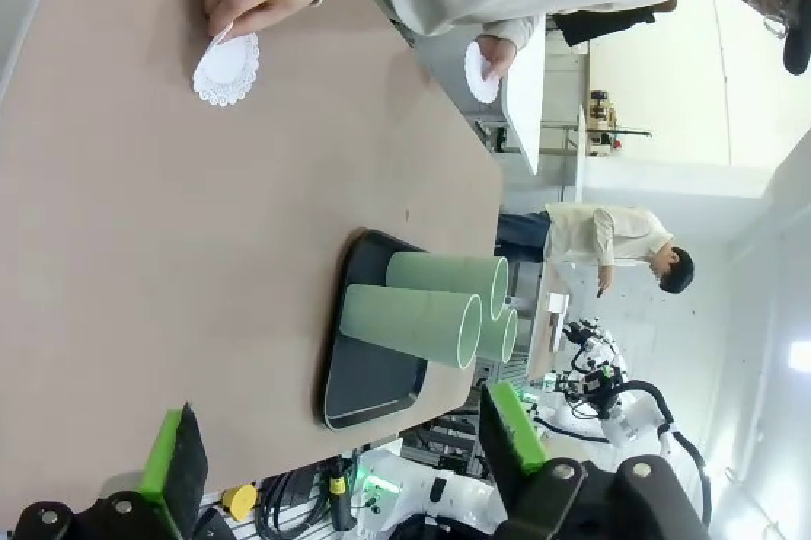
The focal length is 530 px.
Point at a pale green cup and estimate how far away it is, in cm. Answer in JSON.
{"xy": [434, 325], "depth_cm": 55.5}
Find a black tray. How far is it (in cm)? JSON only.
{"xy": [372, 380], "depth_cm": 73.4}
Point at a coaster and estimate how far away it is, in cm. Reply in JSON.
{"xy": [226, 70], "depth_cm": 43.5}
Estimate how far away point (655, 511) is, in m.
0.070
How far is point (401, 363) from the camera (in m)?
0.817
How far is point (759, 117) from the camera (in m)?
3.643
